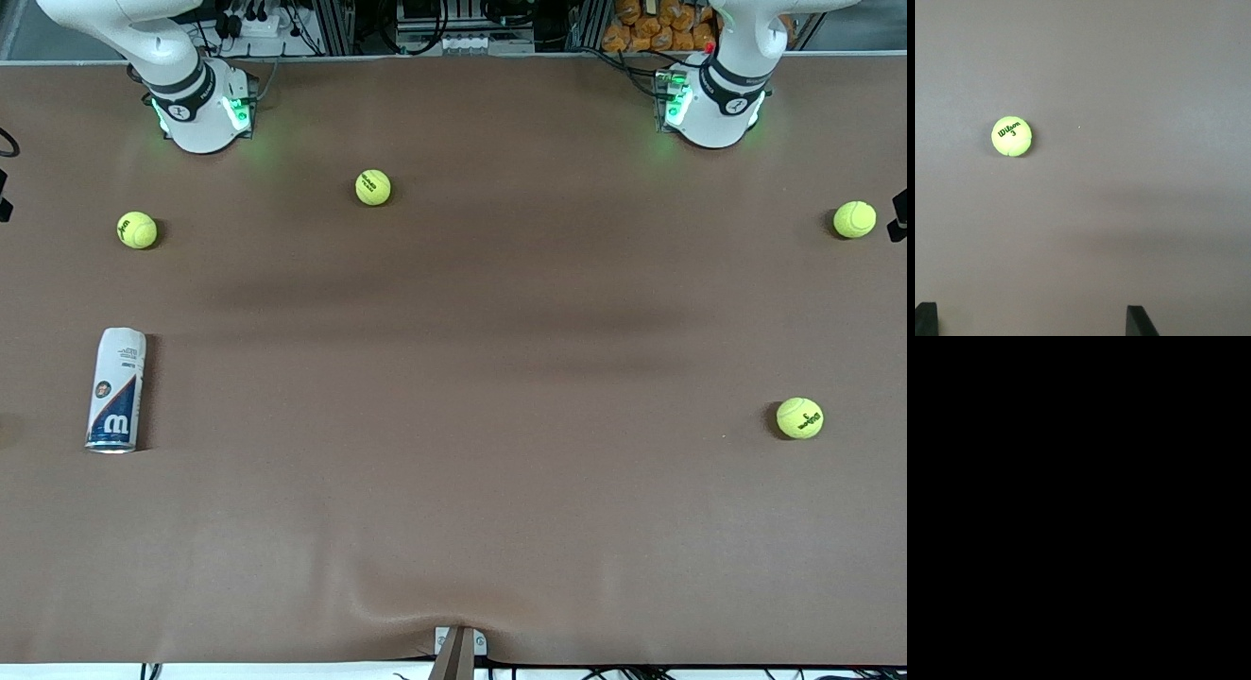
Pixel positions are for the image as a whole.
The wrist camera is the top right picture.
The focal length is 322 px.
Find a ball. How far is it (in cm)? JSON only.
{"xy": [1010, 137], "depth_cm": 53.4}
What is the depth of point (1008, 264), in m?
0.63
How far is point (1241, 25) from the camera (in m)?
0.57
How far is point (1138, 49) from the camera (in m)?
0.57
